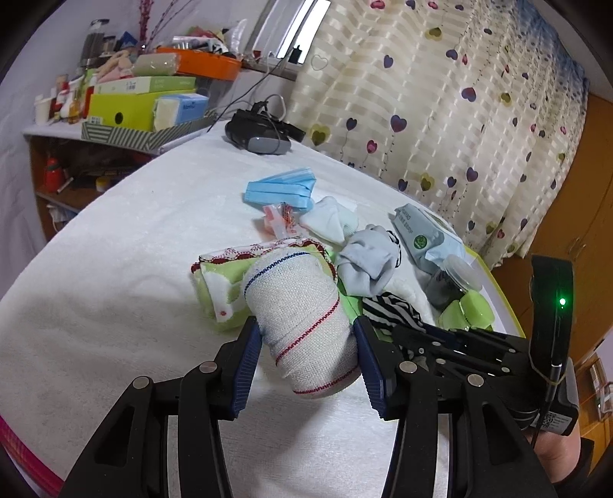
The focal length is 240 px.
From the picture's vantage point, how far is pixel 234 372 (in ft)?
0.244

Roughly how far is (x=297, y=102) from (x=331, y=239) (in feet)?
1.736

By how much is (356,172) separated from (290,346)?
23.13 inches

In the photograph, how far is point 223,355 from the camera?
3.35 inches

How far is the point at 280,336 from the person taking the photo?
0.102 meters

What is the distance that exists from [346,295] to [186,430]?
0.193 meters

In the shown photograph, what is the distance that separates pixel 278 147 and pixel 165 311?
419 millimetres

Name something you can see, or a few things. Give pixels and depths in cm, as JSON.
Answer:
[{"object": "rolled white bandage", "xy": [303, 318], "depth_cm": 10.2}, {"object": "white towel-covered table", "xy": [115, 276], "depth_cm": 14.0}, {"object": "folded green cloth", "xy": [222, 284], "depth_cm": 14.9}]

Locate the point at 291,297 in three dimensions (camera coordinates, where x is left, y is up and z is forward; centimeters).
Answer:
(0.6, -1.7, 10.5)

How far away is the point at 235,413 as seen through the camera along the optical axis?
6.3 centimetres

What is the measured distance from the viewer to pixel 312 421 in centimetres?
12.8

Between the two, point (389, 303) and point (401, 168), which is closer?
point (389, 303)

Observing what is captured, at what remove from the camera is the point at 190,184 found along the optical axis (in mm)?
268

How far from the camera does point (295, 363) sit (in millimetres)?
98

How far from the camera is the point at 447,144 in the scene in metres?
0.703

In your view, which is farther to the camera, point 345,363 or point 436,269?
point 436,269

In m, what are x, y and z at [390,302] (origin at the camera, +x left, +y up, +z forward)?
(-0.081, -0.040, 0.214)

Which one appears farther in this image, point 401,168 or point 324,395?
point 401,168
